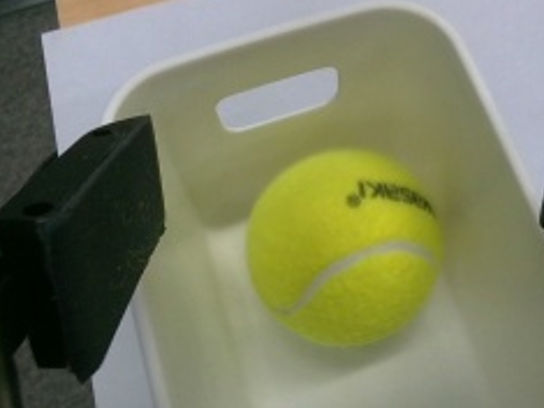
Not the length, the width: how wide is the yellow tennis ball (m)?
0.062
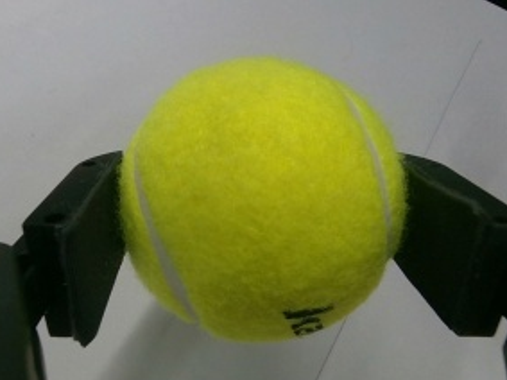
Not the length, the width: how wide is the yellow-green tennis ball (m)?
0.066
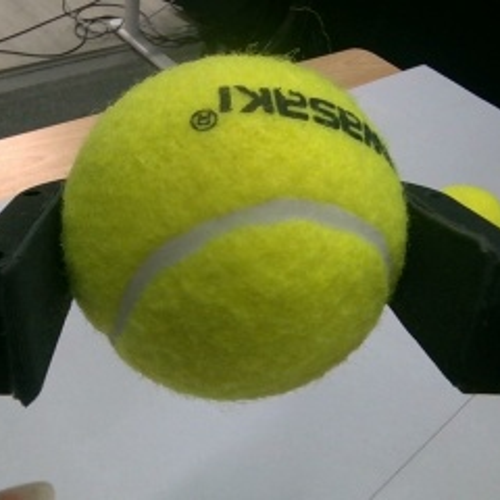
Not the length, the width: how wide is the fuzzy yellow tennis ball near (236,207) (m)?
0.066
